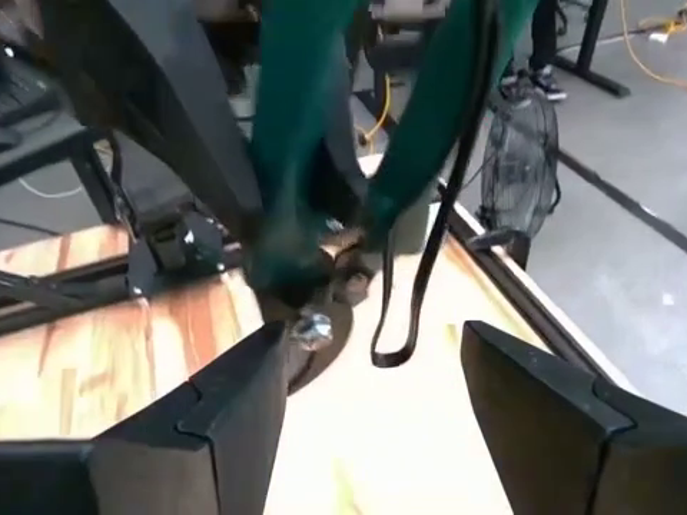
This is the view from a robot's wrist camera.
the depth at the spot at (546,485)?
about 7.3 cm
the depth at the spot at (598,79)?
about 281.3 cm
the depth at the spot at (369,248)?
about 11.9 cm
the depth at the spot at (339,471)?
about 41.8 cm
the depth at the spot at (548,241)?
about 185.3 cm
